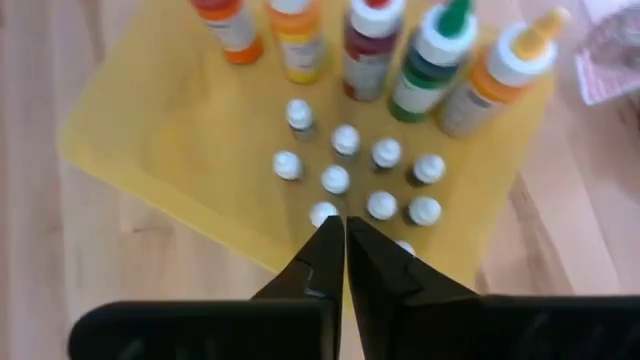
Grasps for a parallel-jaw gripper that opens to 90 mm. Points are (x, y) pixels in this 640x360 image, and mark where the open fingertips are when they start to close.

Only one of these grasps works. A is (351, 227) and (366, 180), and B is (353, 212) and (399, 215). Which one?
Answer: B

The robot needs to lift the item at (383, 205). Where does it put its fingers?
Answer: [[373, 229], [379, 187]]

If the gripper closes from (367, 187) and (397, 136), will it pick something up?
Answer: Yes

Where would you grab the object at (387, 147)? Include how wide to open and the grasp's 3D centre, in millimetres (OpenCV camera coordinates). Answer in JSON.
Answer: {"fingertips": [[374, 185], [390, 137]], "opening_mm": 37, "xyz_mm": [45, -14, 230]}

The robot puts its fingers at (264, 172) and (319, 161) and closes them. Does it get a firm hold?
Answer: Yes

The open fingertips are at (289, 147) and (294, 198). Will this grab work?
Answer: Yes

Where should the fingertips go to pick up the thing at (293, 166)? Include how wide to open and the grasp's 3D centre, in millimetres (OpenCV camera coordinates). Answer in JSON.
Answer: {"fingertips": [[272, 179], [312, 164]], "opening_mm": 32, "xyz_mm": [-19, -6, 239]}

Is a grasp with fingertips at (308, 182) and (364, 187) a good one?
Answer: Yes

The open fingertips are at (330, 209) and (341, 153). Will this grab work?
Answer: No

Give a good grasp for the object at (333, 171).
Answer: [[309, 186], [361, 185]]

